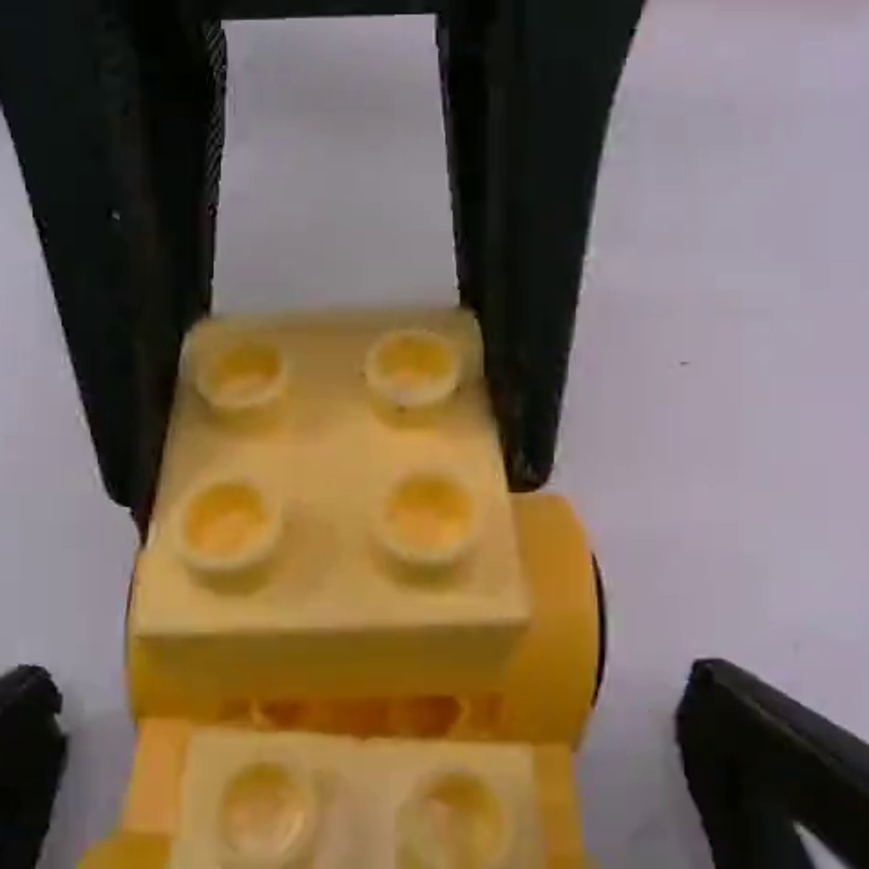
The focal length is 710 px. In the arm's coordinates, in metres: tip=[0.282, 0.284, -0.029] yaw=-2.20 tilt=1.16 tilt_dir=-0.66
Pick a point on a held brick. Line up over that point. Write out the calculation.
Held brick: pixel (330, 562)
Where the gripper would land: (373, 703)
Gap right in the picture: about -0.006 m
Gap up in the picture: about -0.005 m, after correcting for the viewing angle (in raw pixels, the point is above the landing spot)
Picture right, in the arm's axes = (cos(yaw), sin(yaw)) = (cos(-2.20), sin(-2.20)) = (-0.589, -0.808)
Picture up, in the arm's axes = (-sin(yaw), cos(yaw)) = (0.808, -0.589)
Move = gap right * picture right + gap up * picture up = -0.006 * (-0.589, -0.808) + (-0.005) * (0.808, -0.589) = (-0.001, 0.008) m
Target = tip + move = (0.282, 0.284) + (-0.001, 0.008) = (0.281, 0.292) m
Distance to move = sqrt((-0.001)^2 + 0.008^2) = 0.008 m
Lined up before the move (within 0.02 m)? 0.008 < 0.02, so yes
